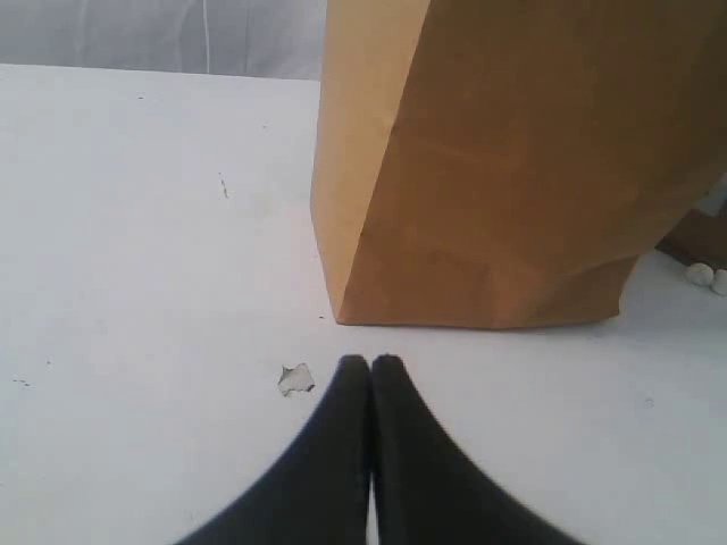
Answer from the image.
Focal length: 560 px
point <197, 479> z-depth = 269 mm
point <473, 417> z-depth = 331 mm
point <588, 28> z-depth = 268 mm
point <193, 124> z-depth = 599 mm
point <18, 49> z-depth = 696 mm
point <353, 246> z-depth = 344 mm
lens-to-point <194, 165> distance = 526 mm
